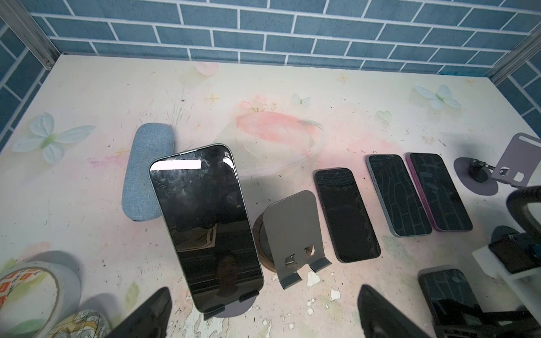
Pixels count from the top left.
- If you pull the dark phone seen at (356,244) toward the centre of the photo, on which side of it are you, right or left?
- Left.
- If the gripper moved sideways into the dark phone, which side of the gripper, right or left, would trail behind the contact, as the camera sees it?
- Left.
